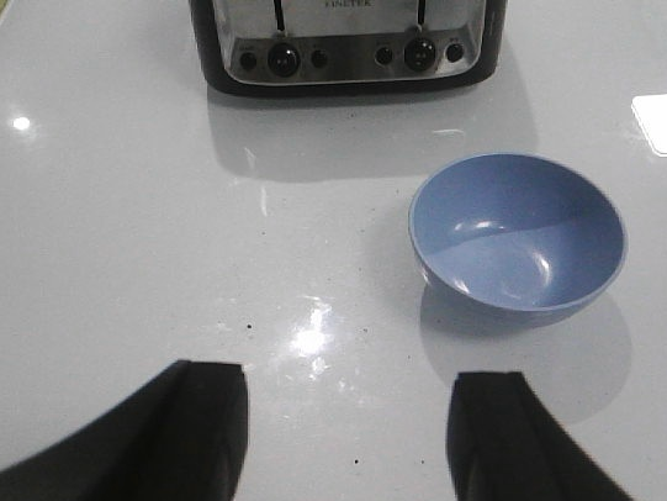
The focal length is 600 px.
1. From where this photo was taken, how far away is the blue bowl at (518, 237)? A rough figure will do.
The depth is 17 inches.
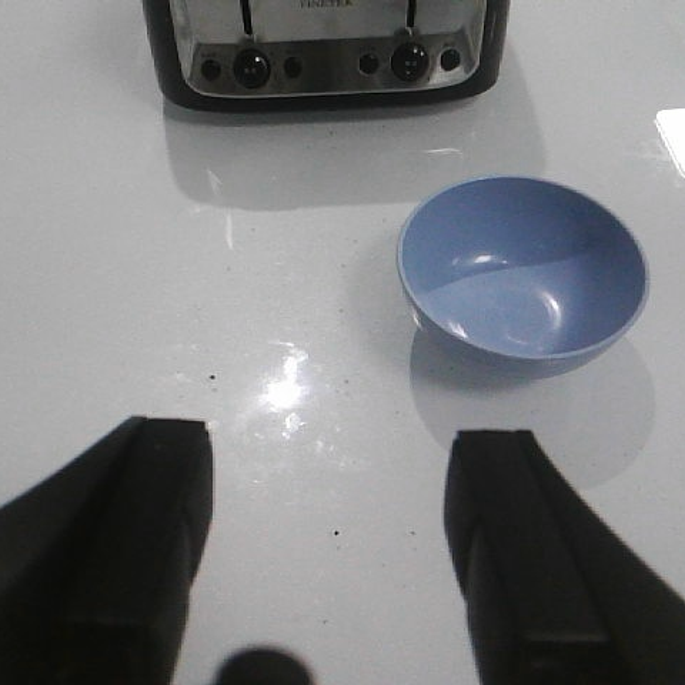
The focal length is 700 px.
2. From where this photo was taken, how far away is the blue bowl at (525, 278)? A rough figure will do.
The depth is 17 inches.
